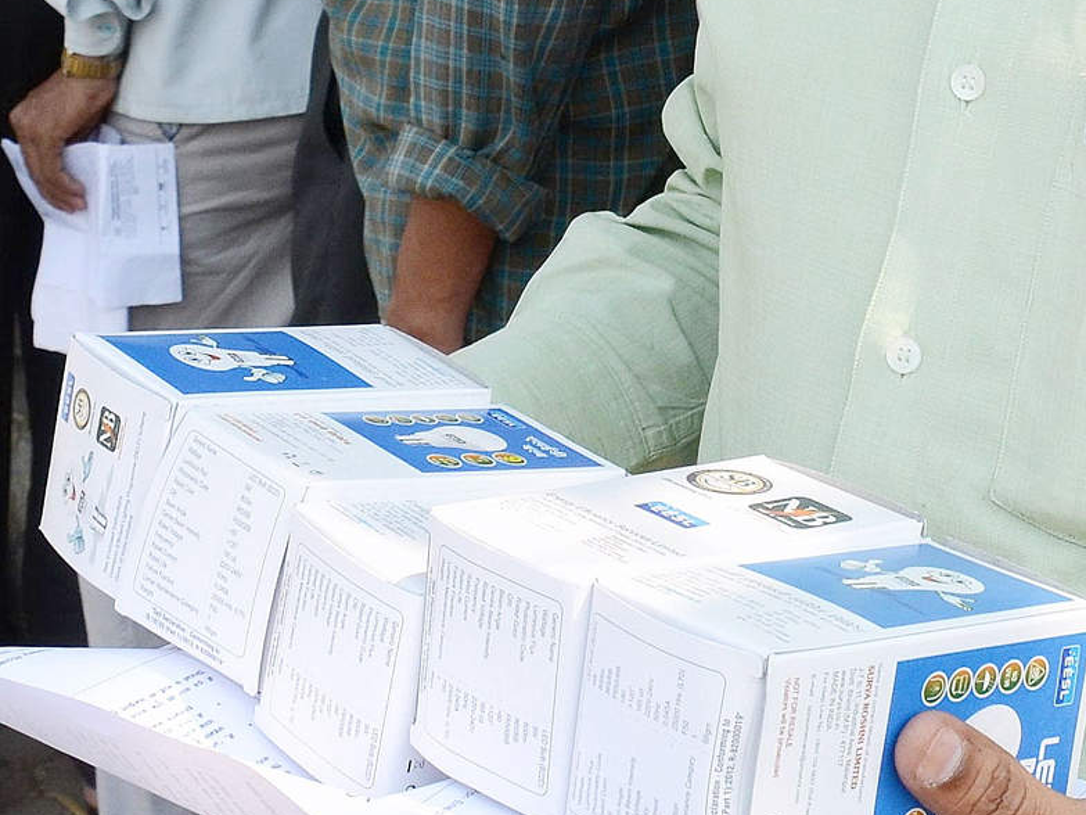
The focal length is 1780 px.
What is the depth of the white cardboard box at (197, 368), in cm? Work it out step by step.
Opposite edges: (49, 544), (413, 339)
True size ~ 26.9 cm
Apparent size = sqrt((413 - 49)**2 + (544 - 339)**2) = 418 px
Distance from the camera = focal length * true size / apparent size = 1780 * 26.9 / 418 = 114.6 cm
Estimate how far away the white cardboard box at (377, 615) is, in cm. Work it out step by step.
Opposite edges: (525, 471), (334, 789)
True size ~ 19.9 cm
Apparent size = sqrt((525 - 334)**2 + (789 - 471)**2) = 371 px
Distance from the camera = focal length * true size / apparent size = 1780 * 19.9 / 371 = 95.5 cm
